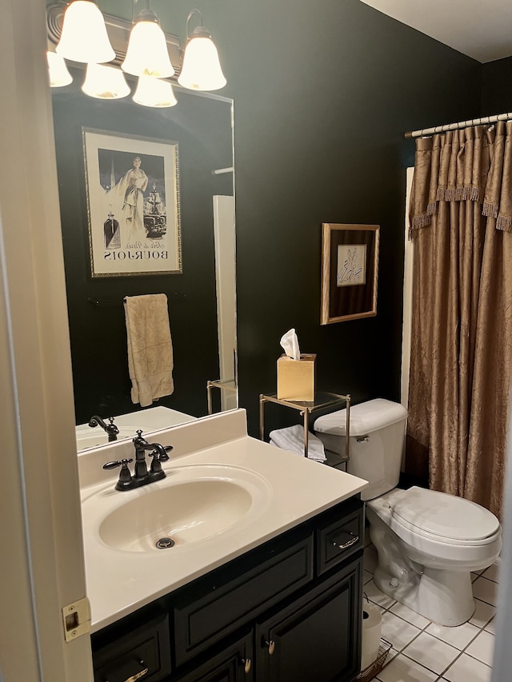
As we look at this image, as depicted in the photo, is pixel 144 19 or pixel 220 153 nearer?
pixel 144 19

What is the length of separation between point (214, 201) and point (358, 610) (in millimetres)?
1441

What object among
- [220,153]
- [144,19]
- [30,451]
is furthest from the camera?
[220,153]

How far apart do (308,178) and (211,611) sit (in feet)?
5.38

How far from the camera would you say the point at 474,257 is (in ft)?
8.02

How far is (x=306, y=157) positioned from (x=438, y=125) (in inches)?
40.7

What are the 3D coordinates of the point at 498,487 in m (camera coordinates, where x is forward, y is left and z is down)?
(2.49, -1.15, 0.69)

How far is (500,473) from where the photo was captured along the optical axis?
2504mm

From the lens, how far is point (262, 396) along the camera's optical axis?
81.4 inches

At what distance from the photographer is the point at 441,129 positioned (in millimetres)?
2445

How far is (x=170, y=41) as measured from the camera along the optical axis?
5.42ft

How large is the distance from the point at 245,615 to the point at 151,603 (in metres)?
0.30

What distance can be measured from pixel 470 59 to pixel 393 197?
1.02 metres

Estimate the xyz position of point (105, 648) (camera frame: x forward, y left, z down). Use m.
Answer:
(1.05, 0.30, 0.62)

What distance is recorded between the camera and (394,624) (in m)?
2.17

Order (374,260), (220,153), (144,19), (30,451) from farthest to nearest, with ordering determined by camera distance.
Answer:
(374,260), (220,153), (144,19), (30,451)

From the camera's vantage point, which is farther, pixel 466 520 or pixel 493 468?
pixel 493 468

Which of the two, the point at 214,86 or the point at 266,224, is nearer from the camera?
the point at 214,86

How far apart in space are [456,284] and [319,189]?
0.83 m

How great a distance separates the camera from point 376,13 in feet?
7.65

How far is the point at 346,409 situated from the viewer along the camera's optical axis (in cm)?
205

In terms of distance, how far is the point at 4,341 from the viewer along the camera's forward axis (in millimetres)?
632

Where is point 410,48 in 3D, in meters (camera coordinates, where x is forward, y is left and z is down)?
(2.52, -0.74, -1.41)
